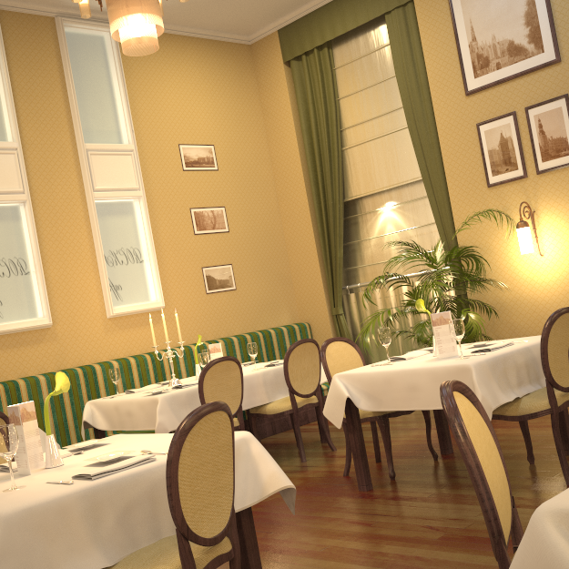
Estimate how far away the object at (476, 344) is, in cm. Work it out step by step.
Edges: (464, 344), (493, 342)
Actual size ≈ 18.9 cm
Apparent size = √((493 - 464)² + (344 - 342)²) = 29 px
Focal length ≈ 810 px
Depth = focal length · actual size / apparent size = 810 · 18.9 / 29 = 527.9 cm
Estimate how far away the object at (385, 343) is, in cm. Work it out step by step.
Edges: (384, 325), (387, 363)
Actual size ≈ 24.9 cm
Apparent size = √((387 - 384)² + (363 - 325)²) = 38 px
Depth = focal length · actual size / apparent size = 810 · 24.9 / 38 = 530.8 cm
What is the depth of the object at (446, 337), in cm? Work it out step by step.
Edges: (440, 312), (446, 358)
Actual size ≈ 28.3 cm
Apparent size = √((446 - 440)² + (358 - 312)²) = 46 px
Depth = focal length · actual size / apparent size = 810 · 28.3 / 46 = 498.3 cm
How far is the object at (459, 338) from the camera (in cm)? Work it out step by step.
Edges: (458, 318), (460, 357)
Actual size ≈ 22.6 cm
Apparent size = √((460 - 458)² + (357 - 318)²) = 39 px
Depth = focal length · actual size / apparent size = 810 · 22.6 / 39 = 469.4 cm
